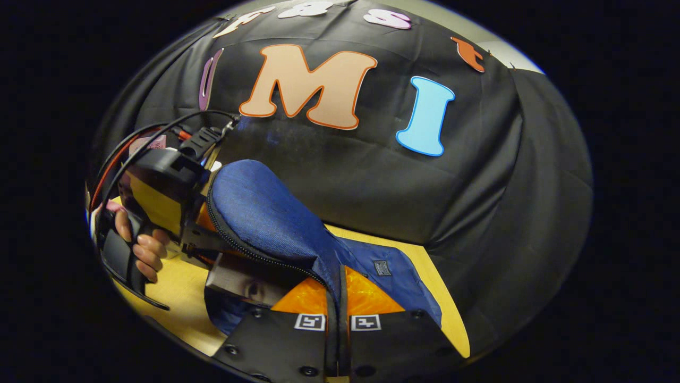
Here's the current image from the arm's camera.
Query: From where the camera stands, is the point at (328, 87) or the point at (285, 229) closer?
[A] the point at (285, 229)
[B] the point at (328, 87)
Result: A
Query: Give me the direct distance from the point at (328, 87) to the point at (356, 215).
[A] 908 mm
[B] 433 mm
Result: B
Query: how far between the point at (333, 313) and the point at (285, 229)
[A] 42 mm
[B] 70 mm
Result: B
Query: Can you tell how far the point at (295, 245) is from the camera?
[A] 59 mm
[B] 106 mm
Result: B
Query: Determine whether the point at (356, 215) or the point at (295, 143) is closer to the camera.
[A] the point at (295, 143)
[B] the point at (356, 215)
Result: A
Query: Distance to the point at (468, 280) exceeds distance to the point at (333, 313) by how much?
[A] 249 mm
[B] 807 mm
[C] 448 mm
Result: C
